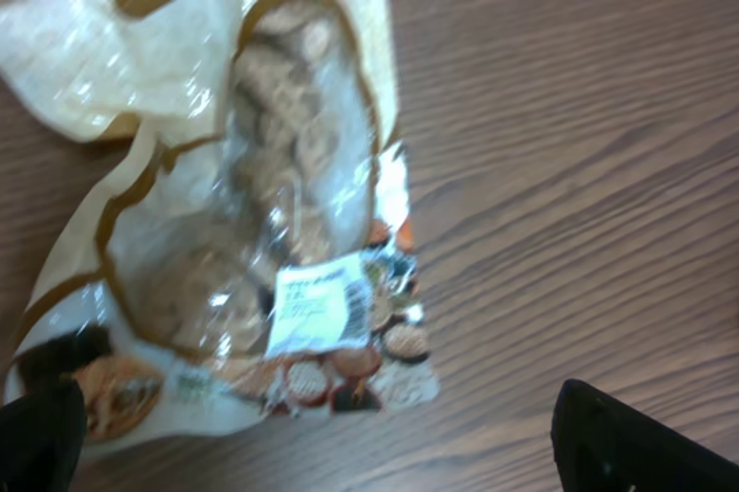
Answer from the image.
The gripper's remaining advance to be level with the barcode @ (357, 294) is 7.6 cm.
The side-to-side move that centers the gripper on the barcode @ (357, 294) is 1.8 cm to the right.
In this image, the packet @ (223, 312) sits on the gripper's left.
Projected onto the approach axis, the distance from the fingertips to the packet @ (223, 312) comes to 5.3 cm.
